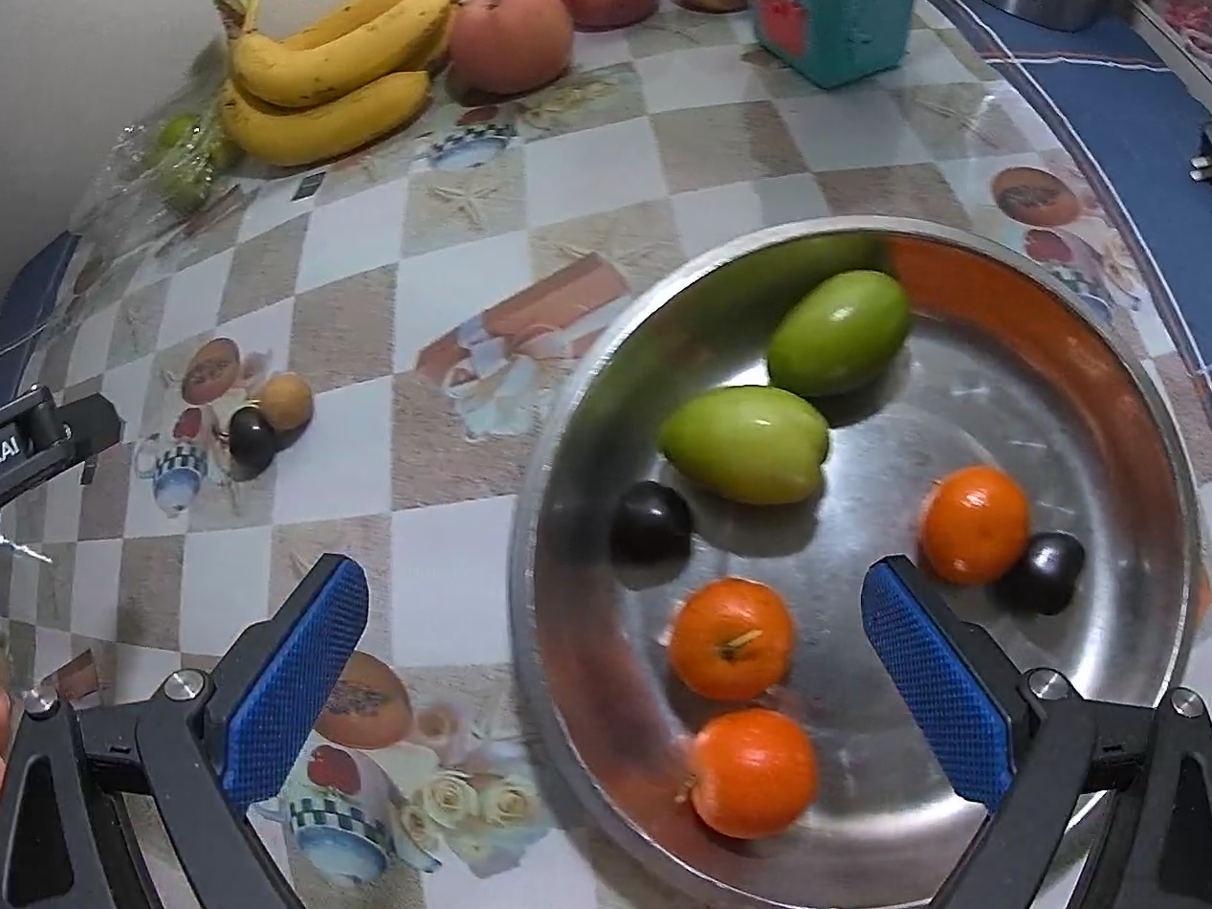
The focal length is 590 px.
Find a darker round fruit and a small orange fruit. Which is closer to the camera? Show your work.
Darker round fruit: pixel (652, 518), depth ≈ 18.1 cm
Small orange fruit: pixel (733, 634), depth ≈ 15.1 cm
Comparison: 15.1 < 18.1
Closer to the camera: small orange fruit
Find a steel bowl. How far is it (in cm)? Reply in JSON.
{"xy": [1003, 375], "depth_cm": 18.9}
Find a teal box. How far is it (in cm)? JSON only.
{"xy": [839, 25], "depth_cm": 23.3}
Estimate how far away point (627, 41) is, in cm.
32.3
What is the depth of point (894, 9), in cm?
23.1
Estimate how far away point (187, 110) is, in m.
0.378
